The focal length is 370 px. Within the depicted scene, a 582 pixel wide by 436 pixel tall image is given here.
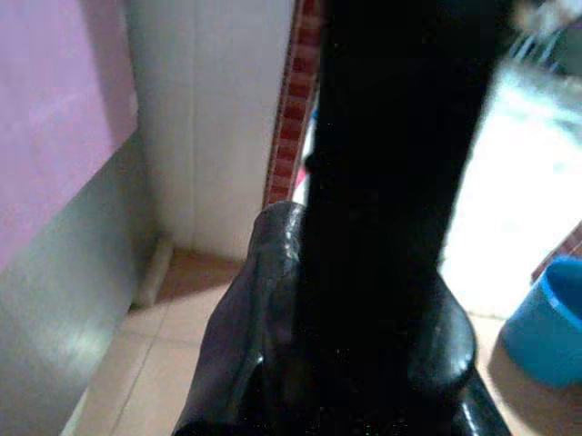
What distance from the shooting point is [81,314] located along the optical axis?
62.7 centimetres

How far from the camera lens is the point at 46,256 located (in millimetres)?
510

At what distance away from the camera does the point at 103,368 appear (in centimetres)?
78.1

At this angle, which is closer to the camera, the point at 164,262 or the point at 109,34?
the point at 109,34

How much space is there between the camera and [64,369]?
600 millimetres

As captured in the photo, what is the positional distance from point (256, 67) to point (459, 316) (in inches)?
29.35

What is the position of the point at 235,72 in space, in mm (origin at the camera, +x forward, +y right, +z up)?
(740, -120, 291)

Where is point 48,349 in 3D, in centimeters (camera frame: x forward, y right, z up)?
(54.8, -36.8, -19.8)

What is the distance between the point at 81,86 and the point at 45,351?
1.271 ft

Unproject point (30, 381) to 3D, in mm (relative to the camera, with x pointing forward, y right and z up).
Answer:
(518, -373, -231)

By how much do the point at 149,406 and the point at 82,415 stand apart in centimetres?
12.2

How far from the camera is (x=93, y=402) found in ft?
2.40

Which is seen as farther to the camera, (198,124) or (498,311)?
(498,311)

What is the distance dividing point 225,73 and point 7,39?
1.346 ft

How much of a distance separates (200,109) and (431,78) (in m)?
0.81

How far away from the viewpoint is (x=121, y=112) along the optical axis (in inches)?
24.82

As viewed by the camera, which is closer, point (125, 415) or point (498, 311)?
point (125, 415)

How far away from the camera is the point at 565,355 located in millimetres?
878

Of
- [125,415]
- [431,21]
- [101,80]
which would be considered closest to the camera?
[431,21]

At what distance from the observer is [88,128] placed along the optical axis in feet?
1.77

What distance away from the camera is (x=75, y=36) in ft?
1.59

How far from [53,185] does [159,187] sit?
44.9cm

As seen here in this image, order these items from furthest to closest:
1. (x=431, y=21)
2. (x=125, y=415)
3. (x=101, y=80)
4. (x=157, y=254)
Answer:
(x=157, y=254), (x=125, y=415), (x=101, y=80), (x=431, y=21)
